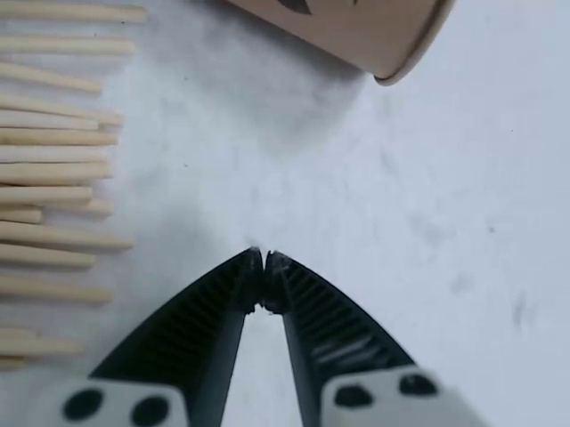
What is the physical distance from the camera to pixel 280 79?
17.7cm

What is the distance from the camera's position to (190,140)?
0.16m

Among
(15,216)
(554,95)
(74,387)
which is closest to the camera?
(74,387)

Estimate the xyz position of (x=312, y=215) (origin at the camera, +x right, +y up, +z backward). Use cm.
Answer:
(1.3, -0.4, -16.8)

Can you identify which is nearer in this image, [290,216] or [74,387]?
[74,387]

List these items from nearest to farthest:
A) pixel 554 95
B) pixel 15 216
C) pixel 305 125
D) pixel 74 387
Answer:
pixel 74 387
pixel 15 216
pixel 305 125
pixel 554 95

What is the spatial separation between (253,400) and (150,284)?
0.185 ft

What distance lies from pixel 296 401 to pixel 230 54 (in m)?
0.14

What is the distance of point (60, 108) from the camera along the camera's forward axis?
145 mm

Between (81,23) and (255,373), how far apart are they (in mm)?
147

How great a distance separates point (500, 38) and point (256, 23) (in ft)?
0.45

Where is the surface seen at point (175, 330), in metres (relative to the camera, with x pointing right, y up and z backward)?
(-0.025, -0.029, -0.095)

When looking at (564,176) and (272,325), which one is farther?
(564,176)

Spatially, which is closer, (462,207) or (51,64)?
(51,64)

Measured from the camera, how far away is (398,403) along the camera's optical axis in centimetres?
7.5

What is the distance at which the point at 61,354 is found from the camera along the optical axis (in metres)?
0.14

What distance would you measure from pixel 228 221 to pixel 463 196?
0.371 ft

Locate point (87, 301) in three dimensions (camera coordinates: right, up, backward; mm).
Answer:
(-66, -32, -139)

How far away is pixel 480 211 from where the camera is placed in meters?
0.19

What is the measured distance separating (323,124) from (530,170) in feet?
0.37

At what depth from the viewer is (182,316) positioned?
3.95 inches

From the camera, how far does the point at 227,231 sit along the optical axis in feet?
0.51

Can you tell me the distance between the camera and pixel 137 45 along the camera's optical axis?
16.1 cm
